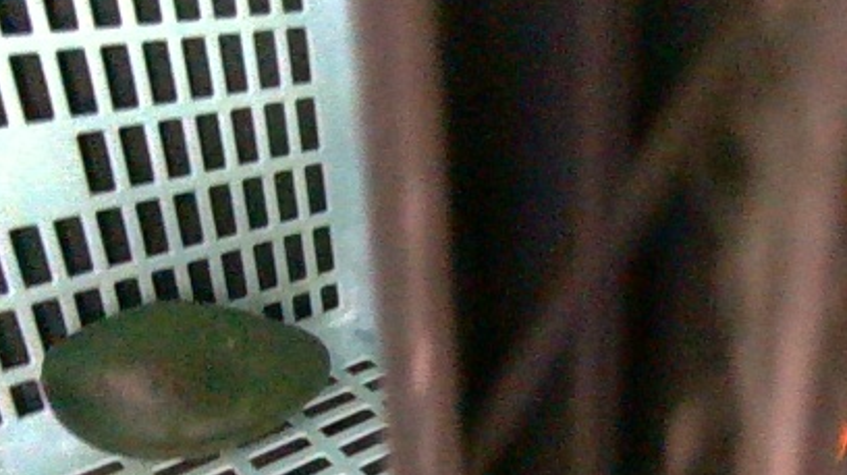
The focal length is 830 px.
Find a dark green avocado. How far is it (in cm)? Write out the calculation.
Location: (187, 384)
Opposite edges: (42, 380), (329, 380)
Apparent span = 329 - 42 = 287 px
Actual span ~ 9.9 cm
Depth = focal length * actual span / apparent span = 830 * 9.9 / 287 = 28.6 cm
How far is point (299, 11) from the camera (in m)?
0.317
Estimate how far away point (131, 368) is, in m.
0.274
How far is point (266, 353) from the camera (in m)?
0.302
